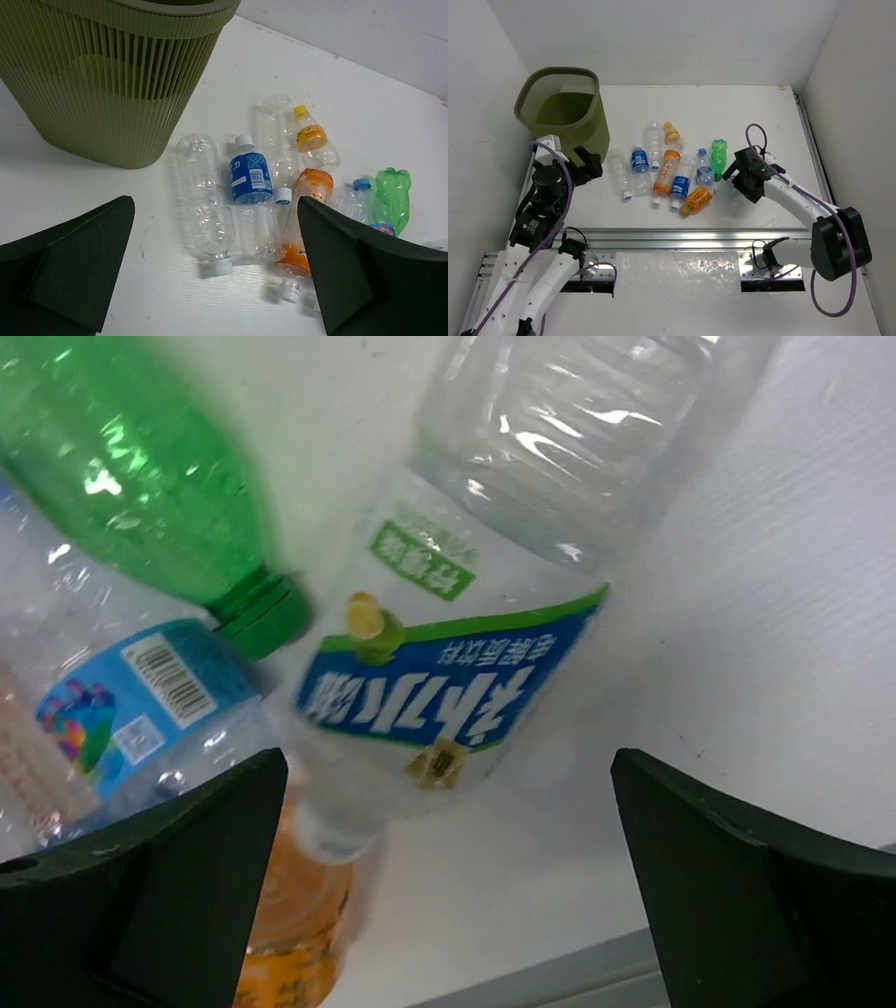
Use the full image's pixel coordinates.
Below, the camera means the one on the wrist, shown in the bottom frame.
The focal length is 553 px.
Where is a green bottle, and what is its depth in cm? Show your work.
Position in the image: (126, 476)
Opposite edges: (83, 549), (215, 422)
Span in pixels = √((215 - 83)² + (549 - 422)²) = 183 px
True span ≈ 6.0 cm
Distance from the camera = focal length × true span / span in pixels = 553 × 6.0 / 183 = 18.1 cm
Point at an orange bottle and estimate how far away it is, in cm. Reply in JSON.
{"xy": [294, 938], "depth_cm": 19.1}
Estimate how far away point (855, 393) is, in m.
0.145
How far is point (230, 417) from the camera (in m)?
0.191
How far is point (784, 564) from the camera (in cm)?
16.5
